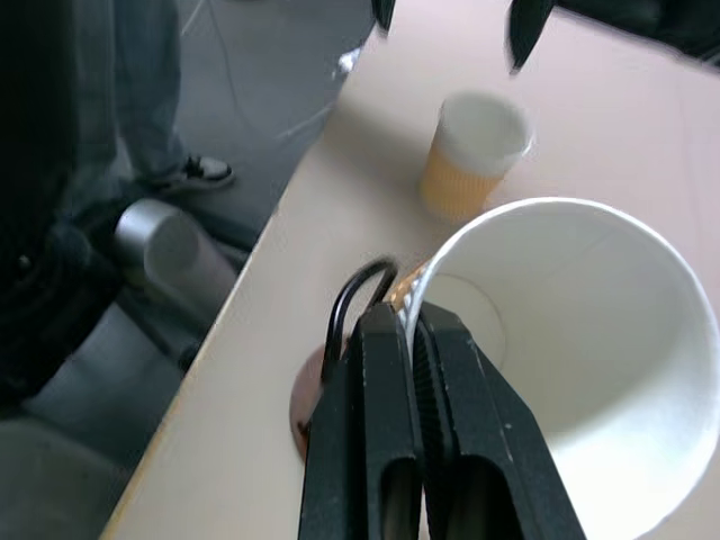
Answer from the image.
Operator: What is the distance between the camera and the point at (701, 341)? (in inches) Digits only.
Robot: 3.6
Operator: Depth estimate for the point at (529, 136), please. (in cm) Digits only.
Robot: 33.2
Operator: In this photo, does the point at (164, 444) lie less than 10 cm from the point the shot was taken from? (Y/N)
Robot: N.
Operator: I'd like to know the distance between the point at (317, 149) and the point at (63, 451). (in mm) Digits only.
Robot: 337
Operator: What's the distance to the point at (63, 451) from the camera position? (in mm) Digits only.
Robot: 375
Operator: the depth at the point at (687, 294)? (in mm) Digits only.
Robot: 90
